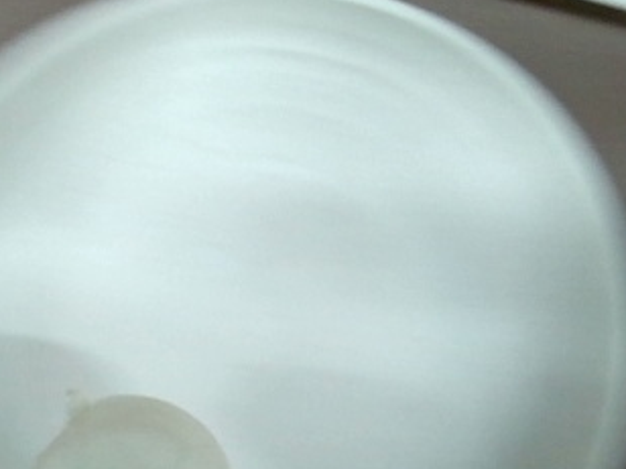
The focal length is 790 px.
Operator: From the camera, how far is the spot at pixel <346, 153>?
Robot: 207 mm
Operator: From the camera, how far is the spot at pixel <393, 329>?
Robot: 219 mm
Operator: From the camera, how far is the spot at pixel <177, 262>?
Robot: 202 mm
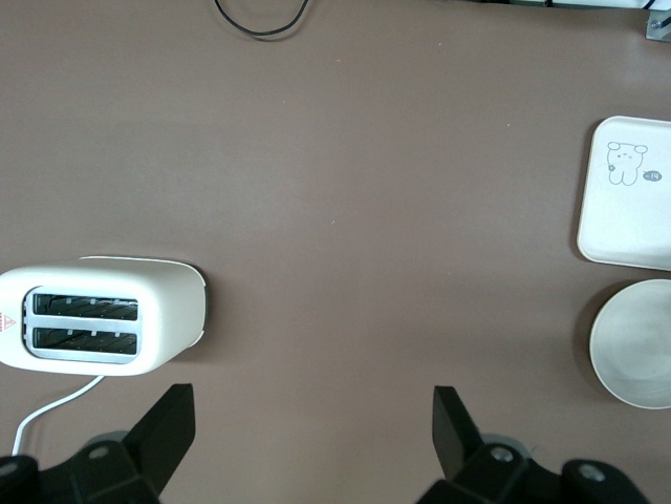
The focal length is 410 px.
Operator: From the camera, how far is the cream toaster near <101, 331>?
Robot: 491 mm
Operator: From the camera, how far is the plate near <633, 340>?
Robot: 627 mm
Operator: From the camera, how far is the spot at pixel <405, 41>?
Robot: 611 mm
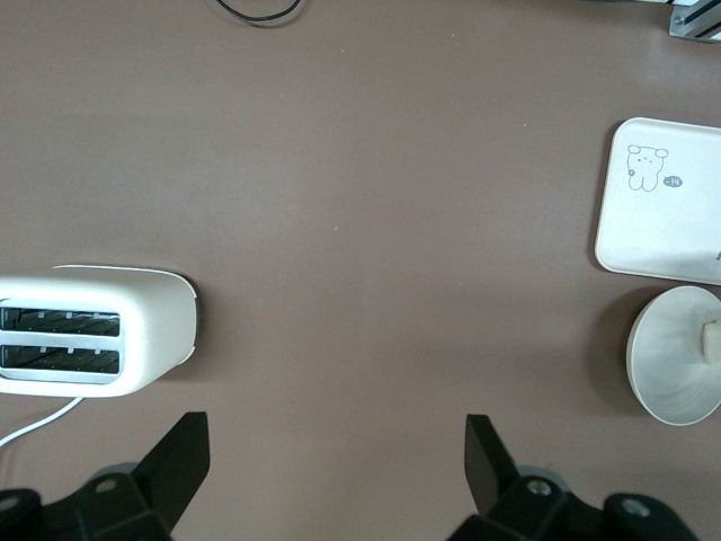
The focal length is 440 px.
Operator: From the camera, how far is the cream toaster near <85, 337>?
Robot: 478 mm
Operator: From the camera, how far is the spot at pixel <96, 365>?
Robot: 495 mm
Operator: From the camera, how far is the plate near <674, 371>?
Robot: 650 mm
